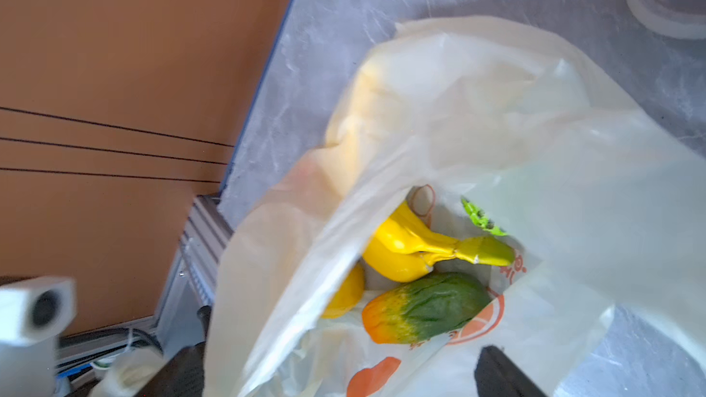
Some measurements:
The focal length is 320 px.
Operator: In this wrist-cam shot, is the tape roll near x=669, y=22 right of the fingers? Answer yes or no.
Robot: Yes
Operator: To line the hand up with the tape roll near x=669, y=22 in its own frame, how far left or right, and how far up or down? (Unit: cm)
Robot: Right by 22.0 cm, up by 7.8 cm
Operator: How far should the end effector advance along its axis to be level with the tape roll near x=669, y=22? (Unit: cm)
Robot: About 17.2 cm
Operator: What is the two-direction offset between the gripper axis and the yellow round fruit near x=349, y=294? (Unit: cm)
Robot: Right by 1.0 cm, down by 16.8 cm
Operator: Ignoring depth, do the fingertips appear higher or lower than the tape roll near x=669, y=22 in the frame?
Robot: Lower
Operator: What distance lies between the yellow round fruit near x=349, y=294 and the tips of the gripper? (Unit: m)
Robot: About 0.255 m
